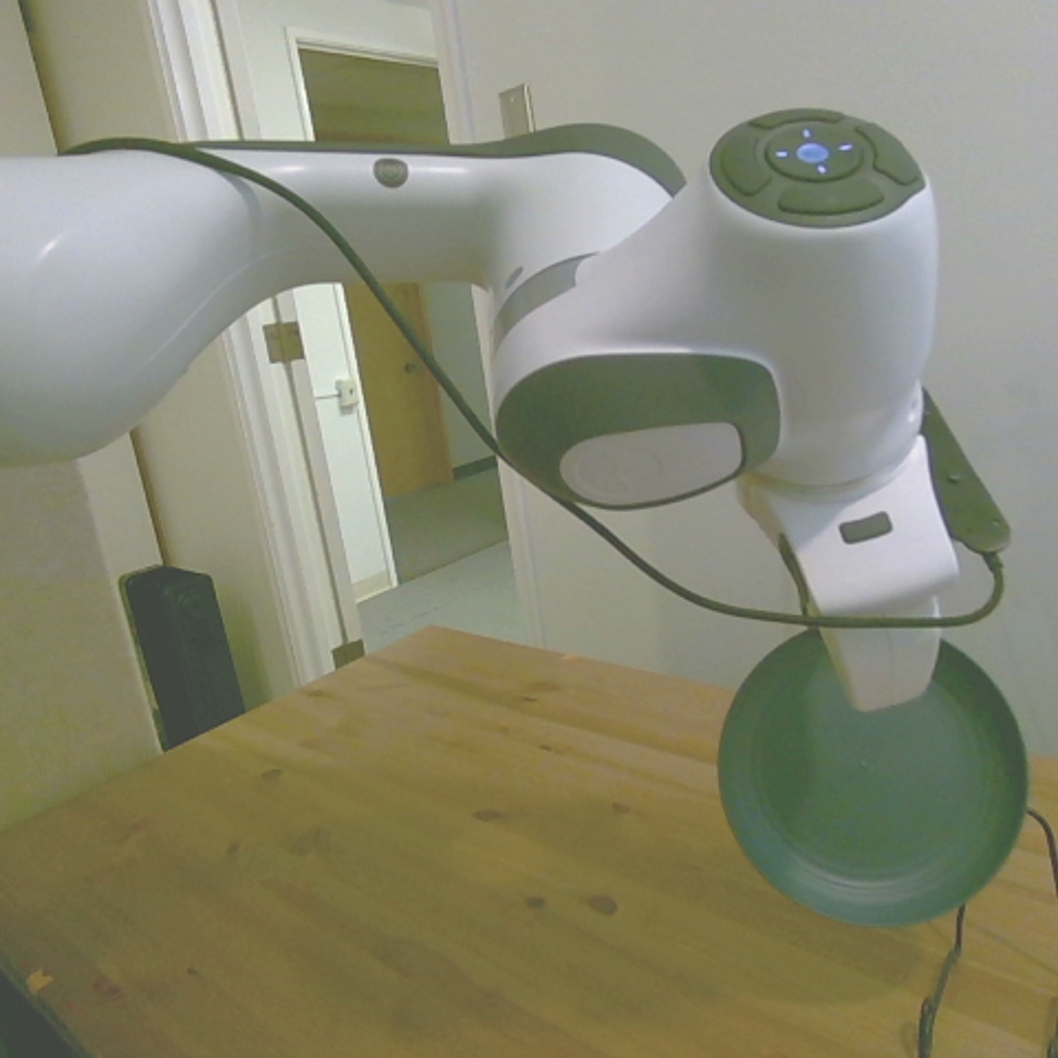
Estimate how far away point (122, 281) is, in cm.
29.8
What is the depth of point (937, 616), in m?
0.379
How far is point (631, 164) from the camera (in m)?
0.374
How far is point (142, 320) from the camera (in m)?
0.307
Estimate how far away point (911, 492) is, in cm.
37.2
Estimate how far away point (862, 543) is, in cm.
36.9
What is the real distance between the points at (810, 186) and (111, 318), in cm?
24.0
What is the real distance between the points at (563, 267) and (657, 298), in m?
0.051
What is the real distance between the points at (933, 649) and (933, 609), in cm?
2.2
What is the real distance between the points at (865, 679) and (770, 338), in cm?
18.1
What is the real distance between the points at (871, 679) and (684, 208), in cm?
23.2
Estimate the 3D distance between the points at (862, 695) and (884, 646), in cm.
3.7
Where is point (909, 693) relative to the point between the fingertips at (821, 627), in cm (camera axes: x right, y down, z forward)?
-0.3, 1.5, -15.0
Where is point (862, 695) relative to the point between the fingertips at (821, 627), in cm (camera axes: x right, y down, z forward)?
-2.7, 1.5, -15.5
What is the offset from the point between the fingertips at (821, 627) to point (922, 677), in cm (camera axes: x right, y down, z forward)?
0.0, 0.6, -15.9
